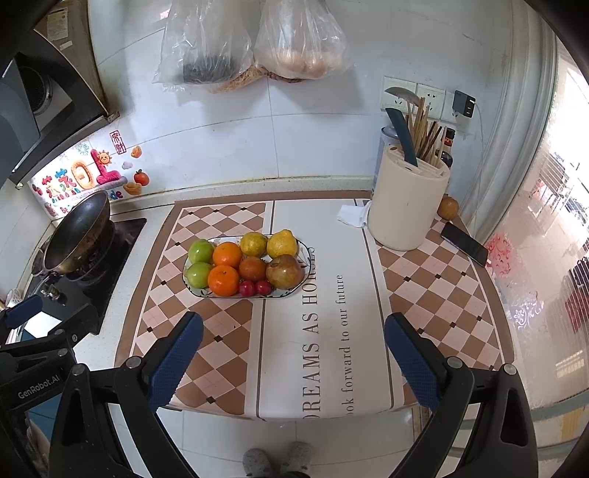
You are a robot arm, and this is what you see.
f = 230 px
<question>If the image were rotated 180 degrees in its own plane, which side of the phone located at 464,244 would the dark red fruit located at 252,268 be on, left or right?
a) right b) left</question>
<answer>a</answer>
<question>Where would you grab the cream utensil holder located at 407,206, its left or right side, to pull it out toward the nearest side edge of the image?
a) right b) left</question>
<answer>a</answer>
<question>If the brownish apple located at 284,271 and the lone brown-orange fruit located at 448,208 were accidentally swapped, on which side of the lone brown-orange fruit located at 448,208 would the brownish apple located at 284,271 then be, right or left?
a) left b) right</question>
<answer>b</answer>
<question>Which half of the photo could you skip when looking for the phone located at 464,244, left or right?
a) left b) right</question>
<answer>a</answer>
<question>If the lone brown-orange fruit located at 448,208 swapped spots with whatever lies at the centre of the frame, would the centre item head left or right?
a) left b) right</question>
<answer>b</answer>
